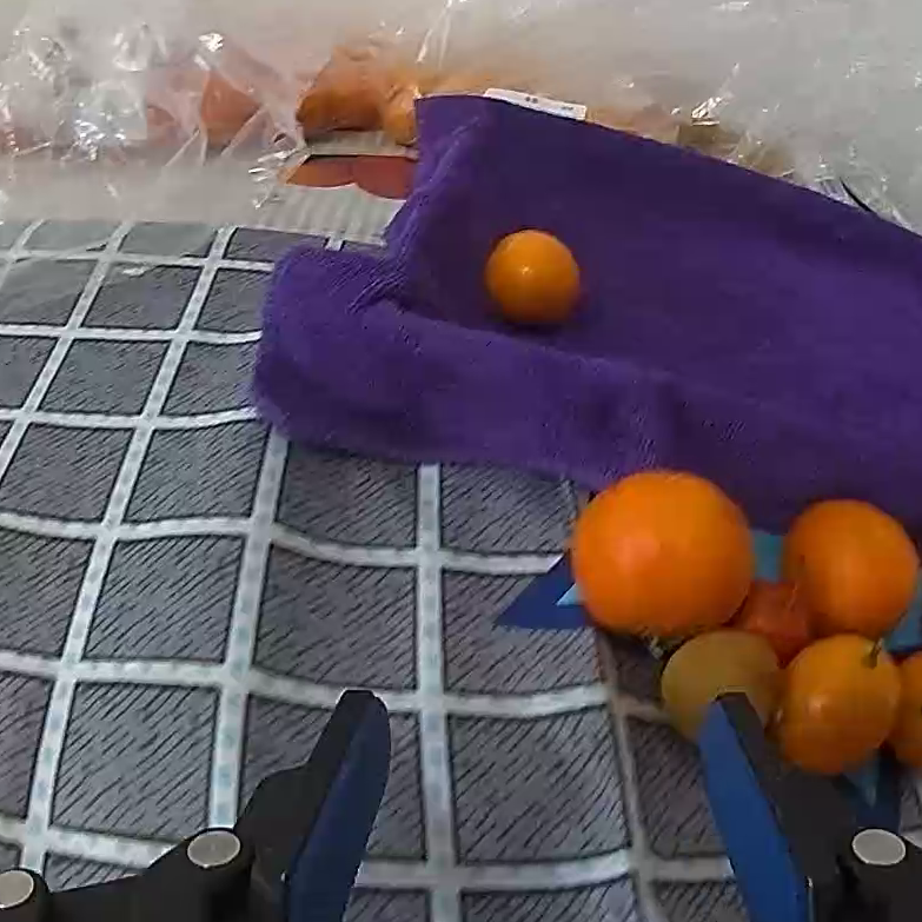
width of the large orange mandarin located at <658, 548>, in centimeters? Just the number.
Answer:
4.1
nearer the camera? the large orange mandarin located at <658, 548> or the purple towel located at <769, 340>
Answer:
large orange mandarin
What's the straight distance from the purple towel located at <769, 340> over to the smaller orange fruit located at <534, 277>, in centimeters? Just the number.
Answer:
10.6
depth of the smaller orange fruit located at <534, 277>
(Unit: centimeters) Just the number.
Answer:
22.5
